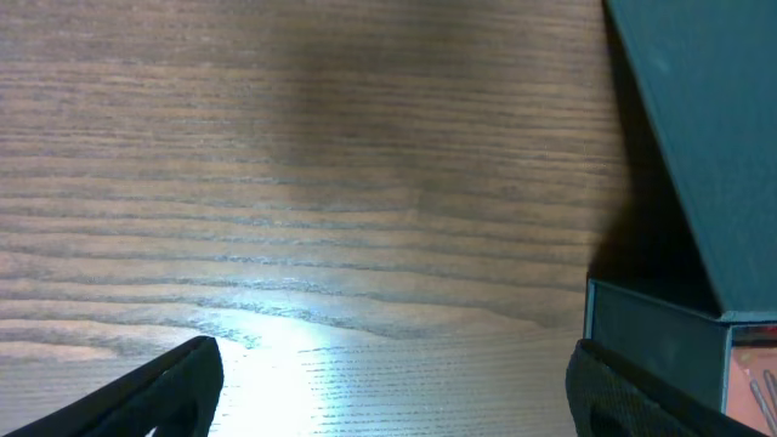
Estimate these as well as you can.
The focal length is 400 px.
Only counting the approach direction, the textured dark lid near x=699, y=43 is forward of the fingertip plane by 15.4 cm.
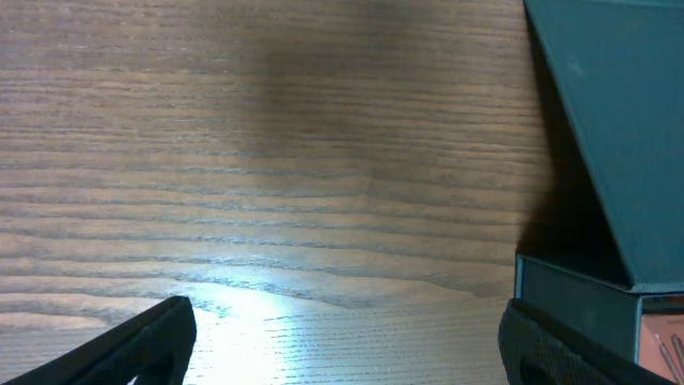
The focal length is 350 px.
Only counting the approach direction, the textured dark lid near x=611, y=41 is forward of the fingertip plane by 16.0 cm.
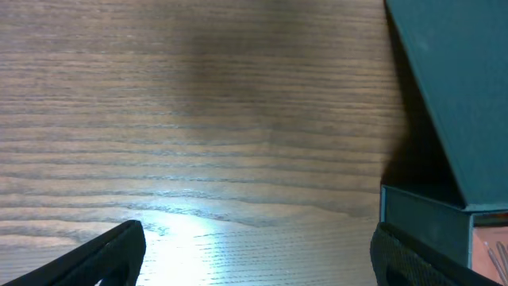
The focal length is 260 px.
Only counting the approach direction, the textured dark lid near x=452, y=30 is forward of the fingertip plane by 15.7 cm.
